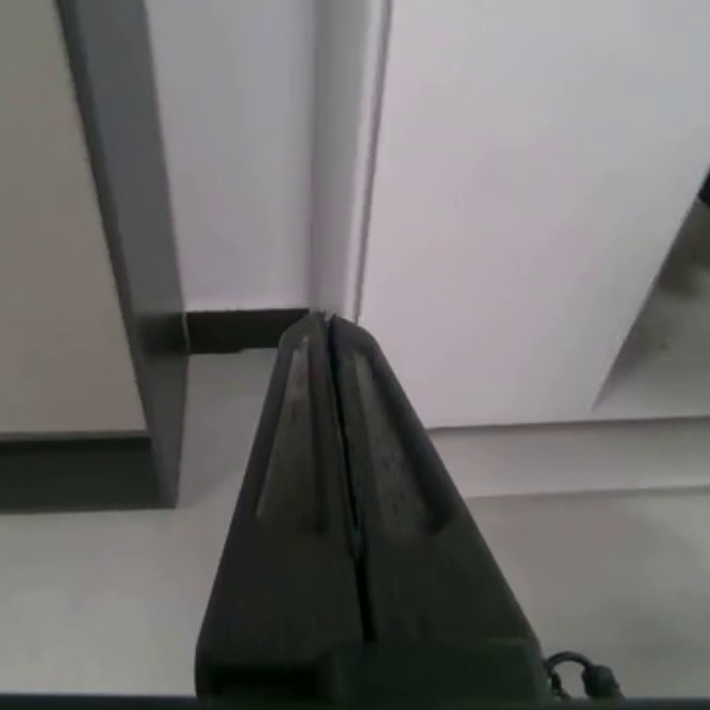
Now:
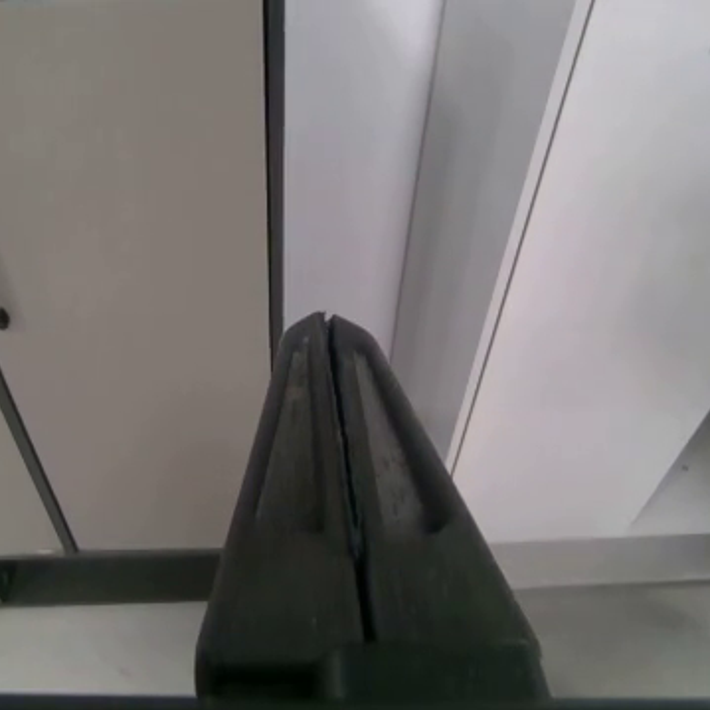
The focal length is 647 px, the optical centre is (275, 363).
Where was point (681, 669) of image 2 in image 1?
[659, 586]
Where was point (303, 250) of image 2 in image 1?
[186, 70]
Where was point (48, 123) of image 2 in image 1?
out of view
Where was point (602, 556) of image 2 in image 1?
[565, 460]
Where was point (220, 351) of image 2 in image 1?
[8, 105]
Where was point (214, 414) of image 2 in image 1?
[25, 217]
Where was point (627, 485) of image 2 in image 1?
[586, 342]
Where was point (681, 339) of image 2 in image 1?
[641, 94]
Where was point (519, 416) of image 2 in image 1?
[434, 226]
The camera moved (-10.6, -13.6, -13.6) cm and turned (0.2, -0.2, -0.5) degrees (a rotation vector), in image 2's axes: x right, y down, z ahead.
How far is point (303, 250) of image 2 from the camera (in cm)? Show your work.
Same point in image 1: (186, 70)
Lens distortion: small
Corrected for the turn = (186, 70) rotated by (-0.2, 0.2, 0.5) degrees = (191, 72)
Disparity in y = 72 − 250 = -178 px
Pixels from centre = 72 − 363 = -291 px
Depth = (focal length × move down − pixels from centre × move ahead) ÷ disparity = (647 × (-13.6) − (-291) × (-13.6)) ÷ (-178) = (-8799.2 − 3957.6) ÷ (-178) = -12756.8 ÷ (-178) = 71.7 cm
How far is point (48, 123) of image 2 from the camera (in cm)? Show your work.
Same point in image 1: out of view, so can't triangulate
Estimated depth ≈ 37.5 cm
